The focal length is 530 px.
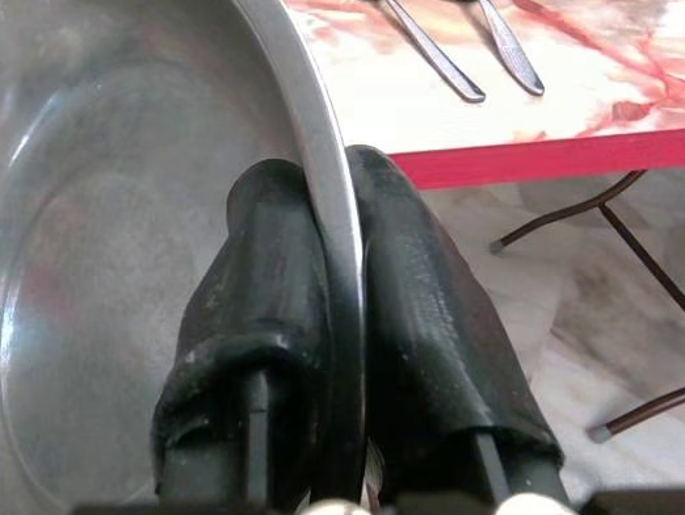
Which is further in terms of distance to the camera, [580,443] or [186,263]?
[580,443]

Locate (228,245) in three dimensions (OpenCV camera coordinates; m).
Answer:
(-0.015, -0.002, 0.068)

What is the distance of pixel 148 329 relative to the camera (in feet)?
0.408

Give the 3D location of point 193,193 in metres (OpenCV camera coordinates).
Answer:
(-0.035, -0.015, 0.123)

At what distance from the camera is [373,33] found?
262 millimetres

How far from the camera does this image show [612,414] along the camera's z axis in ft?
3.045

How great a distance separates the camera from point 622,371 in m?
1.001

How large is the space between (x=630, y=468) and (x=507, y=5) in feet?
2.674

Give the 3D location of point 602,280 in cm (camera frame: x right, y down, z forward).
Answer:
(57.4, 5.0, 119.6)

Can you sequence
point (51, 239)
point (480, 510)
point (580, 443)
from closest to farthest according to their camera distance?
point (480, 510) → point (51, 239) → point (580, 443)

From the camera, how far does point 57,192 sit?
0.154 m

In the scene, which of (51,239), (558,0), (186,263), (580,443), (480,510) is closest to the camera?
(480,510)

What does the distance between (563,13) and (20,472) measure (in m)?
0.320

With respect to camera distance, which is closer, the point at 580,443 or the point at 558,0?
the point at 558,0

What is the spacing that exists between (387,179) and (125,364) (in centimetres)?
8.7

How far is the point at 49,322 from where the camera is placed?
0.148 m

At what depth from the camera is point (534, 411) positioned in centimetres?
6.6

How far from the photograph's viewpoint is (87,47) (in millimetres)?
140

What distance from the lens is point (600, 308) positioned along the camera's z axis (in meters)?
1.129

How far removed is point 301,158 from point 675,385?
1.109 m

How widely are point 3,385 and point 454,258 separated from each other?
0.152m

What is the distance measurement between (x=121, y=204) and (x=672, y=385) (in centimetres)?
108.6

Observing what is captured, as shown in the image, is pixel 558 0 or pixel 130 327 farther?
pixel 558 0
